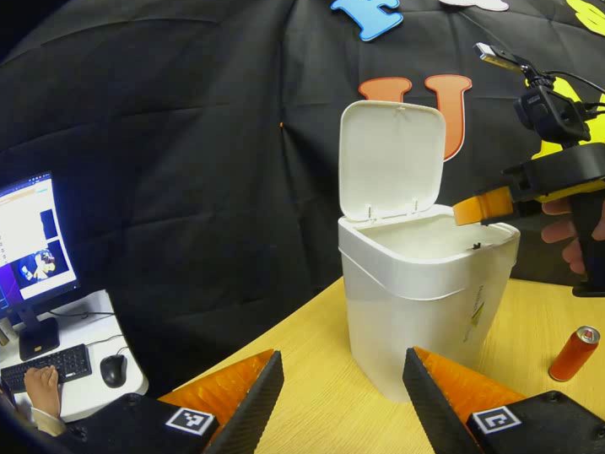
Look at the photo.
Who's farther from the camera here, the surface at x=413, y=321 or the surface at x=375, y=85?
the surface at x=375, y=85

Guess how far the surface at x=358, y=337 is from the lens. Measure in centimeters.
approx. 37.0cm

how far apart the surface at x=375, y=85 and the surface at x=413, y=321
Measure in centimeters.
approx. 71.8cm

Tell me the distance from the camera to the surface at x=294, y=102. Measure in centimeters.
approx. 77.8cm

What distance separates the surface at x=412, y=180 from the camera? Measure in centimeters.
approx. 39.8cm

